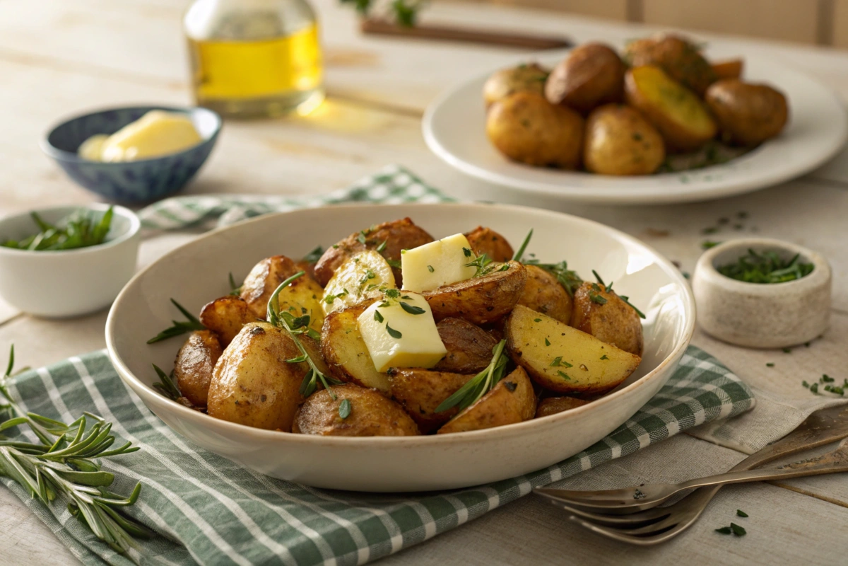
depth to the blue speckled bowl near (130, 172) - 841 mm
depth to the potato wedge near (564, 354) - 543 mm
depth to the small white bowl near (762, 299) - 637 mm
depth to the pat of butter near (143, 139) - 864 mm
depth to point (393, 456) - 499 mm
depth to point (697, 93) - 835 mm
